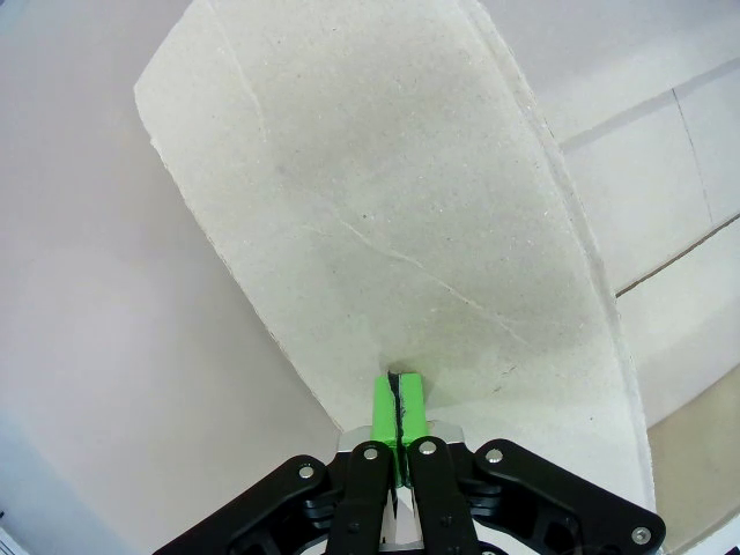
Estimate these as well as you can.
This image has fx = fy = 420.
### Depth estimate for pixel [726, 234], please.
20.0 cm

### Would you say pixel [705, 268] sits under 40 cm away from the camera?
yes

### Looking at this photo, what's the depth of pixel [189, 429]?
26.1 cm

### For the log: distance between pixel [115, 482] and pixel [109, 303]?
18.3 cm

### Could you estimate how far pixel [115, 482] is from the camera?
29.2 cm

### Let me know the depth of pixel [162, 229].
21.5 cm

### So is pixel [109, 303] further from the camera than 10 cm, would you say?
yes

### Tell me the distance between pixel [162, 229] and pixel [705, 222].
32.8 cm

